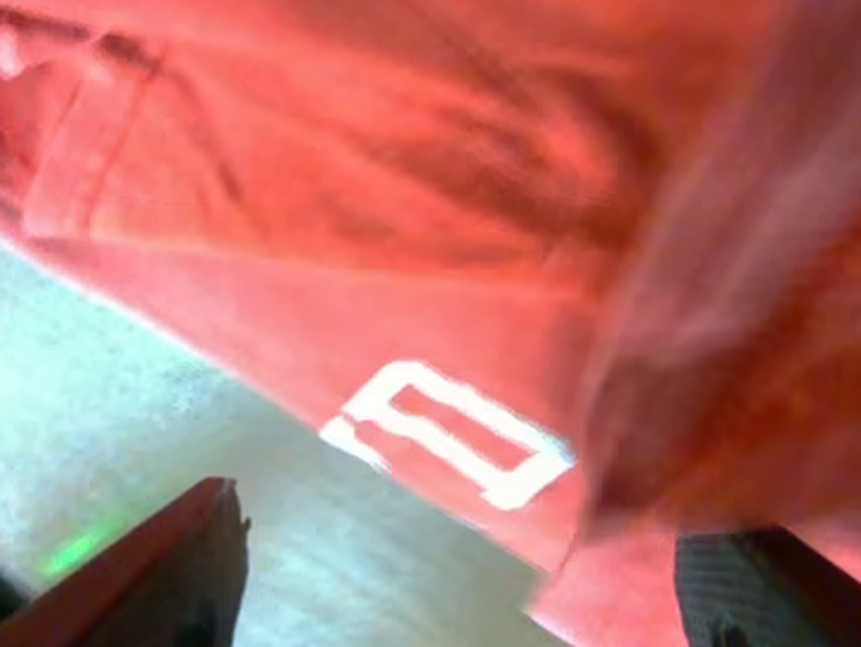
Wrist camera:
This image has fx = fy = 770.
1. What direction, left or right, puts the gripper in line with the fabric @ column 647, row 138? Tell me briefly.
From the hand's current position, the fabric @ column 647, row 138 is to the right.
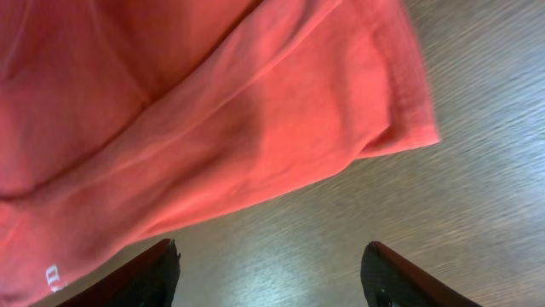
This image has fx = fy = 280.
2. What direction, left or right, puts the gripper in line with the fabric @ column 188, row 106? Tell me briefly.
From the hand's current position, the fabric @ column 188, row 106 is to the left.
